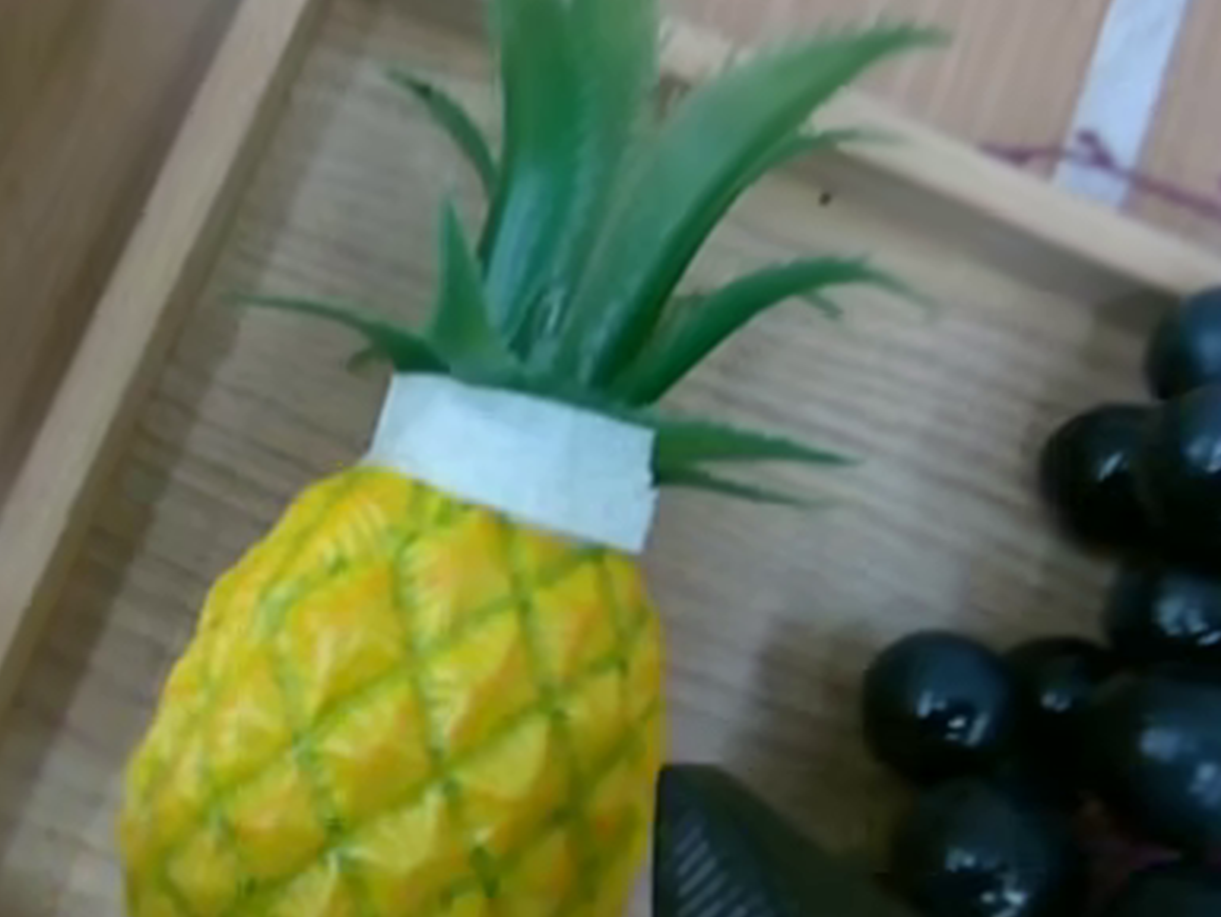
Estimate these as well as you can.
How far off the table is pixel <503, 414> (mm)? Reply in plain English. It's 62 millimeters up.
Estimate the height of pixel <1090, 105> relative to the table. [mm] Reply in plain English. Its height is 0 millimeters.
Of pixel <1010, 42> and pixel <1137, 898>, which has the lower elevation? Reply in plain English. It's pixel <1010, 42>.
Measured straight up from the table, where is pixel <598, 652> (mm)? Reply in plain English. It's 60 millimeters up.
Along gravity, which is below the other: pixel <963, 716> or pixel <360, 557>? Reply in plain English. It's pixel <963, 716>.
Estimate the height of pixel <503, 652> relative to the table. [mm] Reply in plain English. Its height is 64 millimeters.
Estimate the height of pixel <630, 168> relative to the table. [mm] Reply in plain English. Its height is 60 millimeters.
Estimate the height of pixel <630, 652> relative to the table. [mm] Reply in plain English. Its height is 56 millimeters.
